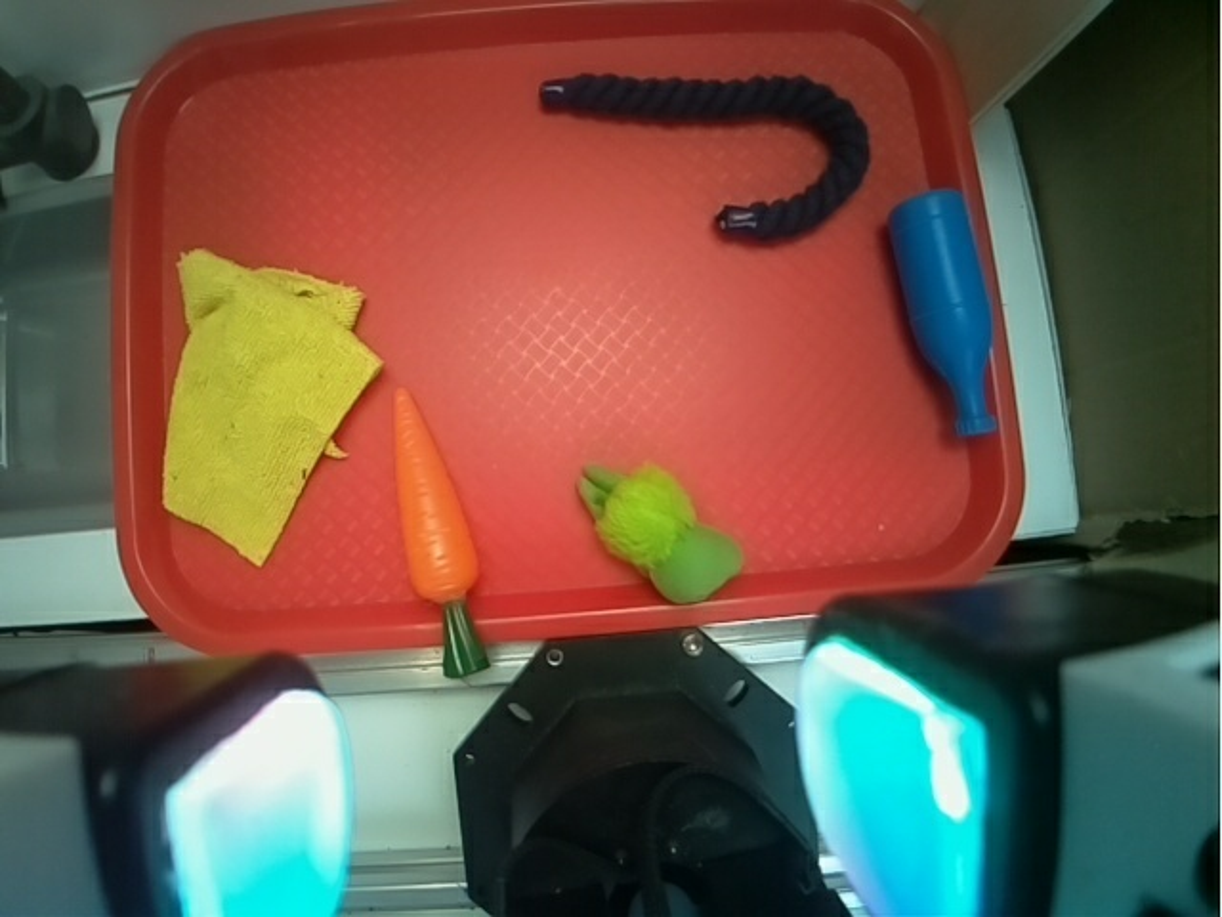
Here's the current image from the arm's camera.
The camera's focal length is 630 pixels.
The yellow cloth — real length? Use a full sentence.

The maximum extent of the yellow cloth is roughly 13.5 centimetres.

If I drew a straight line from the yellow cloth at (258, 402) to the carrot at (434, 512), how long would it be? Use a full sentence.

The real-world distance between the yellow cloth and the carrot is approximately 9.3 centimetres.

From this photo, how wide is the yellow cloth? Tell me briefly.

The yellow cloth is approximately 8.1 centimetres in width.

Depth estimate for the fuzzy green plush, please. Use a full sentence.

The fuzzy green plush lies at roughly 25.6 centimetres from the camera.

